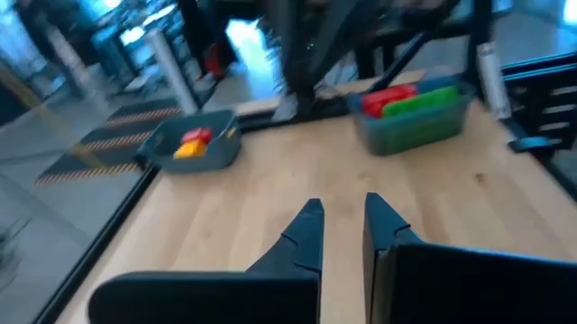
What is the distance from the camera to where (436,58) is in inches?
29.78

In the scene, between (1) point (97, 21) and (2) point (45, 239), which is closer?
(2) point (45, 239)

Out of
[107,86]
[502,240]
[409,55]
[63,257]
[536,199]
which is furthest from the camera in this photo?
[107,86]

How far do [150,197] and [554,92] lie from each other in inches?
33.13

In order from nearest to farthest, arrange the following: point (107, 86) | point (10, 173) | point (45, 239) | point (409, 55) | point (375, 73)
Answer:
point (409, 55) → point (375, 73) → point (45, 239) → point (10, 173) → point (107, 86)

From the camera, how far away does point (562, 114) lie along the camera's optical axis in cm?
54.7

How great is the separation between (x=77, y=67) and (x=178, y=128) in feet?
12.772

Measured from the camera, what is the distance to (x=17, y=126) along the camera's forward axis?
4244mm

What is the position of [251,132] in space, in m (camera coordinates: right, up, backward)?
(-0.098, 0.081, -0.719)

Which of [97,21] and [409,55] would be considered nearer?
[409,55]

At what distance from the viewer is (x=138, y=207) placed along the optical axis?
594 millimetres

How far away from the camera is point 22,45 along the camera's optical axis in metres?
3.361

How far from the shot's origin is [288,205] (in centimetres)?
48.1

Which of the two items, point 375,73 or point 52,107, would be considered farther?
point 52,107

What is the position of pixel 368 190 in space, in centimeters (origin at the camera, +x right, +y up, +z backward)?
(12.2, -3.9, -46.1)

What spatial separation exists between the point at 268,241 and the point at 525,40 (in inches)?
106.74

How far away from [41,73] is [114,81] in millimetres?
796

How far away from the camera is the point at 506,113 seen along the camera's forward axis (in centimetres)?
51.0

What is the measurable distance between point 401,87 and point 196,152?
43.6 cm

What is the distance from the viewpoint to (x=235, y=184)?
22.31 inches

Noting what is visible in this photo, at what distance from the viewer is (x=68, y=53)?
3.480m

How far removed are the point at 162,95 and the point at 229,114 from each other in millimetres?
3693

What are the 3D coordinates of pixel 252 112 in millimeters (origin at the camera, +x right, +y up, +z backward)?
(-101, 143, -777)
